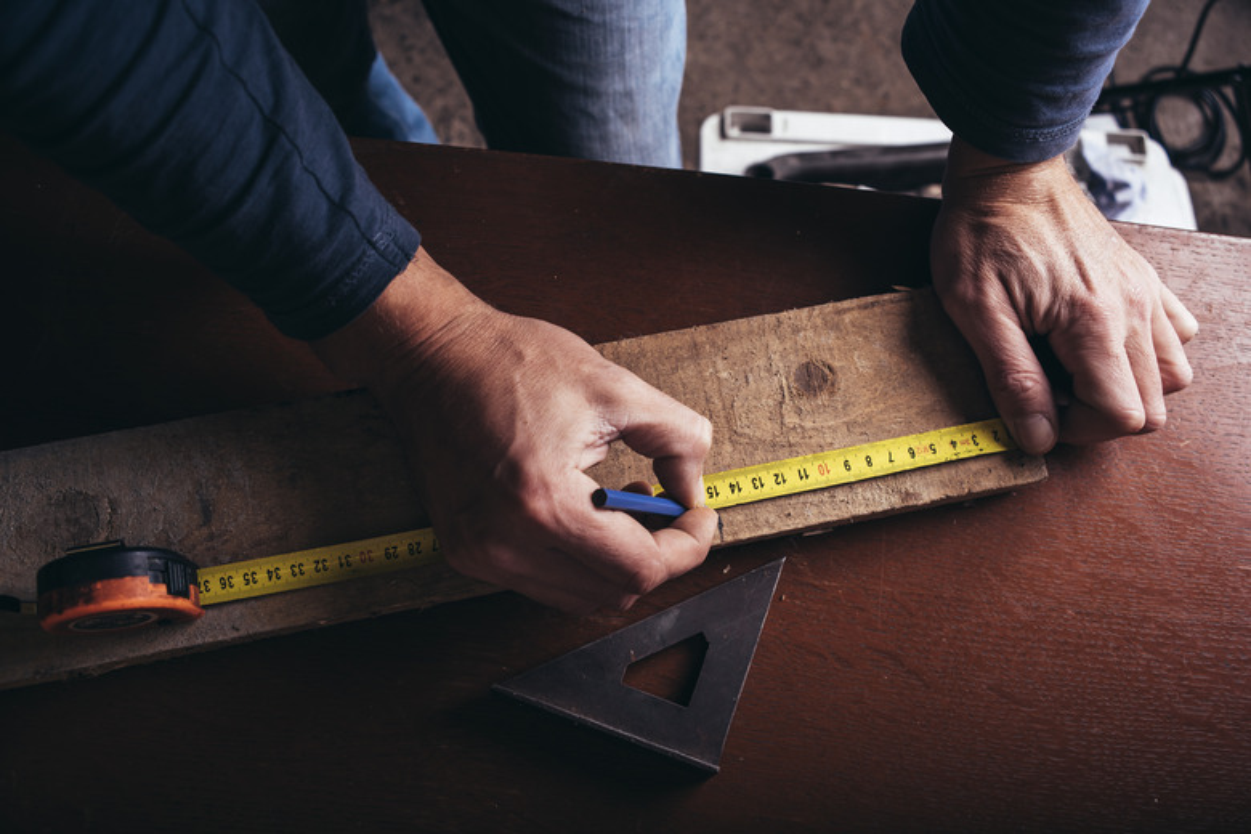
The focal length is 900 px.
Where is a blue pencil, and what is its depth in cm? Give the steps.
Location: (635, 502)
Edges: (591, 496), (685, 510)
Apparent size = √((685 − 591)² + (510 − 496)²) = 95 px
Physical size ≈ 3.6 cm
Distance from the camera = focal length × physical size / apparent size = 900 × 3.6 / 95 = 34.1 cm
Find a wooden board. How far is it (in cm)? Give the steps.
Location: (825, 403)
Edges: (603, 352), (1043, 464)
Apparent size = √((1043 − 603)² + (464 − 352)²) = 454 px
Physical size ≈ 19.8 cm
Distance from the camera = focal length × physical size / apparent size = 900 × 19.8 / 454 = 39.3 cm
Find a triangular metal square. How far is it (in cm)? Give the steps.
Location: (651, 714)
Edges: (507, 695), (764, 621)
Apparent size = √((764 − 507)² + (695 − 621)²) = 267 px
Physical size ≈ 10.9 cm
Distance from the camera = focal length × physical size / apparent size = 900 × 10.9 / 267 = 36.7 cm
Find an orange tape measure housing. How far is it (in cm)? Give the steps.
Location: (116, 589)
Edges: (39, 595), (196, 584)
Apparent size = √((196 − 39)² + (595 − 584)²) = 157 px
Physical size ≈ 5.7 cm
Distance from the camera = focal length × physical size / apparent size = 900 × 5.7 / 157 = 32.7 cm
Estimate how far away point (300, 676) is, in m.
0.37
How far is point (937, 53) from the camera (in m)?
0.37
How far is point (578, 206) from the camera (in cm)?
43.2
